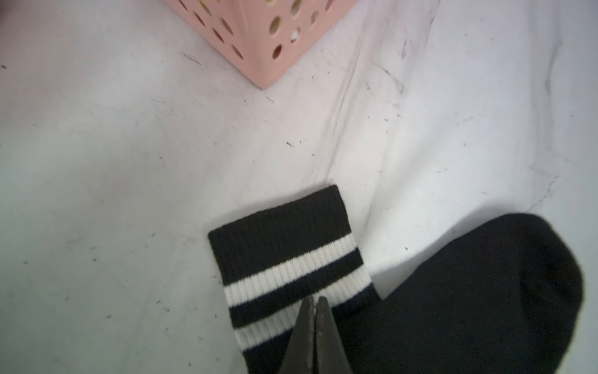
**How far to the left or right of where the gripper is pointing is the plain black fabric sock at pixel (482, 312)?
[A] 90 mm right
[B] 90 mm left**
[A] 90 mm right

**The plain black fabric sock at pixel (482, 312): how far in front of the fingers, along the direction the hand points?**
7 mm

